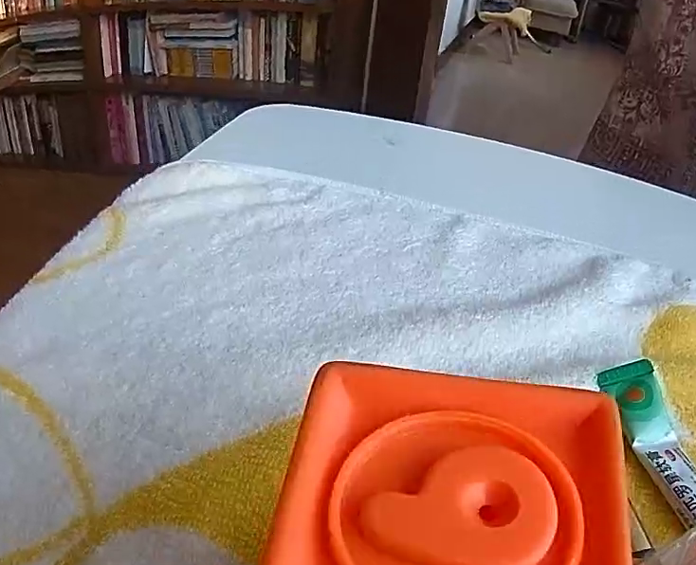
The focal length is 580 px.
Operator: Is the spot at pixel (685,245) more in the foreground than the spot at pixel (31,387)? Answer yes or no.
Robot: no
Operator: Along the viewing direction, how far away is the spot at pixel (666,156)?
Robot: 0.66 m
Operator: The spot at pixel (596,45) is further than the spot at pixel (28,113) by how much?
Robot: 2.03 m
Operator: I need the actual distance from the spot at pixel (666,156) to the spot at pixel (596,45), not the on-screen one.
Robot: 3.81 m
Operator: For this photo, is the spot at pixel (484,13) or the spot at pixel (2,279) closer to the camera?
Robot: the spot at pixel (2,279)
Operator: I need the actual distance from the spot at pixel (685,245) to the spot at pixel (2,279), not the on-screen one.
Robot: 1.57 m
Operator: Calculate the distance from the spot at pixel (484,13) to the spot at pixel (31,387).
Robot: 3.59 m
